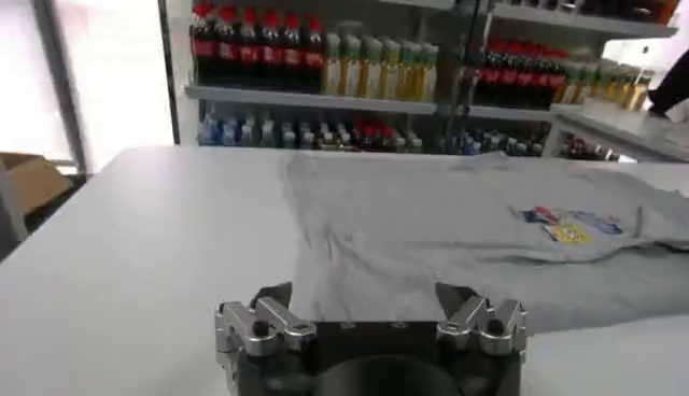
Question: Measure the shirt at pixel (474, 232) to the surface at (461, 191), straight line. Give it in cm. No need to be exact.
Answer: 11

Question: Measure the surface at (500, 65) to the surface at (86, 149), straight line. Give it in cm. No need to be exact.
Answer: 195

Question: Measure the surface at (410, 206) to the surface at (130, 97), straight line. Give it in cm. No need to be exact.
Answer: 177

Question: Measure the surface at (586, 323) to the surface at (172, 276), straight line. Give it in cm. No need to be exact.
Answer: 33

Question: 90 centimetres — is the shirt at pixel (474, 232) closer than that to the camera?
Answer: yes

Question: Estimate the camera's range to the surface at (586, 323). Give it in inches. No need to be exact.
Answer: 11

